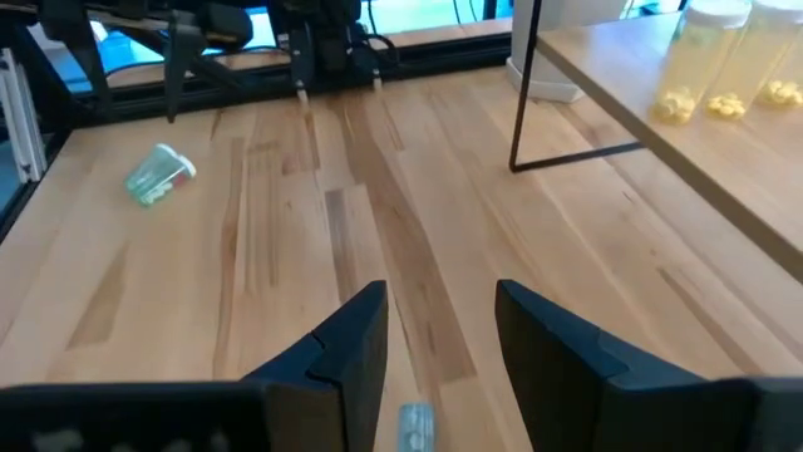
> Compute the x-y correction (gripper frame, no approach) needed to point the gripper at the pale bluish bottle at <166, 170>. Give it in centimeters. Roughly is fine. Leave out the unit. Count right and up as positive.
-28, -4
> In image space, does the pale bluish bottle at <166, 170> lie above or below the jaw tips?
above
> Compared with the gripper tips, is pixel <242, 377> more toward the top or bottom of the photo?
bottom
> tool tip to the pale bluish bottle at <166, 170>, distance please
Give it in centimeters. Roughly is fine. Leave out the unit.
44
